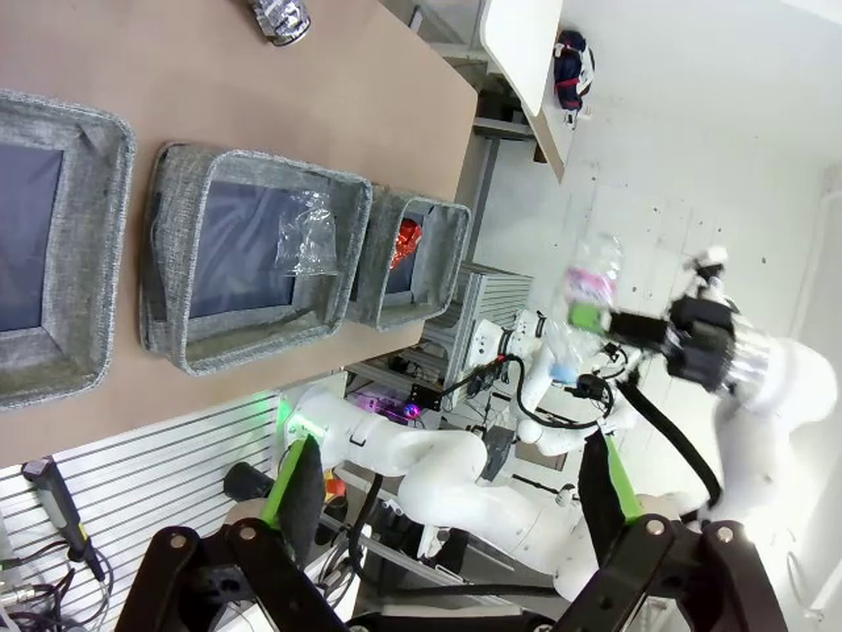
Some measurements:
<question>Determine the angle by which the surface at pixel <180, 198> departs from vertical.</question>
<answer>~6°</answer>
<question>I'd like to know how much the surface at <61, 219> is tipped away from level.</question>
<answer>~11°</answer>
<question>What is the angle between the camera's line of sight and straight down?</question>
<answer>~67°</answer>
